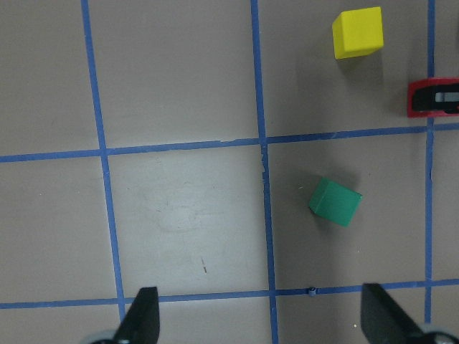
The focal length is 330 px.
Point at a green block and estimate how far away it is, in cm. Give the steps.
Position in the image: (333, 202)
Opposite edges: (313, 192), (354, 212)
Size in pixels = √((354 - 313)² + (212 - 192)²) = 46 px
True size ≈ 6.2 cm
Distance = focal length · true size / size in pixels = 330 · 6.2 / 46 = 44.5 cm
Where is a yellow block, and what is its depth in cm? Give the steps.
Position in the image: (357, 28)
Opposite edges: (332, 36), (382, 29)
Size in pixels = √((382 - 332)² + (36 - 29)²) = 50 px
True size ≈ 6.3 cm
Distance = focal length · true size / size in pixels = 330 · 6.3 / 50 = 41.6 cm
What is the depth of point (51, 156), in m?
0.504
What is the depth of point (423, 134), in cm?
48.3
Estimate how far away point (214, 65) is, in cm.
47.9
